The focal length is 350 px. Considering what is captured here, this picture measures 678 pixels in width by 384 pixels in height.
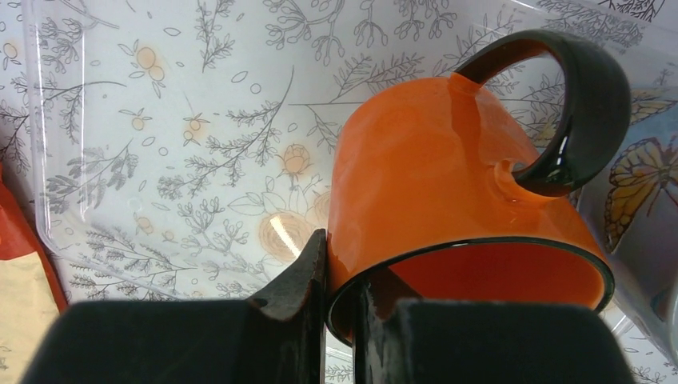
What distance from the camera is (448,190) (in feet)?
0.311

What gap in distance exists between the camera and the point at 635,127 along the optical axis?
0.390ft

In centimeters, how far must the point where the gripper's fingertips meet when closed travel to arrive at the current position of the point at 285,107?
9.4

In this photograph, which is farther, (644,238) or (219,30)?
(219,30)

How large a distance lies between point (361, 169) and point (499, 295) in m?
0.078

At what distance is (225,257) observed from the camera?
0.250 metres

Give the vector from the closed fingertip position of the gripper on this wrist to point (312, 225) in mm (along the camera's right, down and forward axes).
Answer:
(-19, 1, 80)

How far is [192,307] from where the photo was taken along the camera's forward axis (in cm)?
3.4

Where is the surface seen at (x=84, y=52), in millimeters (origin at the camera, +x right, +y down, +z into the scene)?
(-157, -88, 208)

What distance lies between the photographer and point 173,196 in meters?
0.238

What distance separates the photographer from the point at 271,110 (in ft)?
0.670

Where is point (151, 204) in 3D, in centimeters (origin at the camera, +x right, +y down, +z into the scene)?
(-13.5, 0.6, 24.3)

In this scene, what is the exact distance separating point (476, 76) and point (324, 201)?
12.4 cm

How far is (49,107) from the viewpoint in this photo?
8.92 inches

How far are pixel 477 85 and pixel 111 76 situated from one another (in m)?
0.213

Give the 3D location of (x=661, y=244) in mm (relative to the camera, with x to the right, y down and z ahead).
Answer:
(85, 13, 91)

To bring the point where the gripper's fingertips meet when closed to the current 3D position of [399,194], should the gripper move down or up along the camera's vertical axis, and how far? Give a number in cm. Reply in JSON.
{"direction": "up", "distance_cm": 1.9}

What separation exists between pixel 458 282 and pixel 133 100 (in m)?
0.216

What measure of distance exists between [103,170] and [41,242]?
92 mm

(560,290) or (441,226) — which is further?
(560,290)

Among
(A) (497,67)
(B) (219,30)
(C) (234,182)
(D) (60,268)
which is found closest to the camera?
(A) (497,67)

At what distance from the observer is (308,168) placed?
21.5 cm

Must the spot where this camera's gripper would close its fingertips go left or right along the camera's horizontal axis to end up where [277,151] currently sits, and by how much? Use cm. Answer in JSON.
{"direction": "left", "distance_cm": 3.9}

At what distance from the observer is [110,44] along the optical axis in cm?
20.4

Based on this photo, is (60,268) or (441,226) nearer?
(441,226)

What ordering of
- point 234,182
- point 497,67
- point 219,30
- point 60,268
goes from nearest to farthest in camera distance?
point 497,67 → point 219,30 → point 234,182 → point 60,268

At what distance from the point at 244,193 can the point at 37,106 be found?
15.0cm
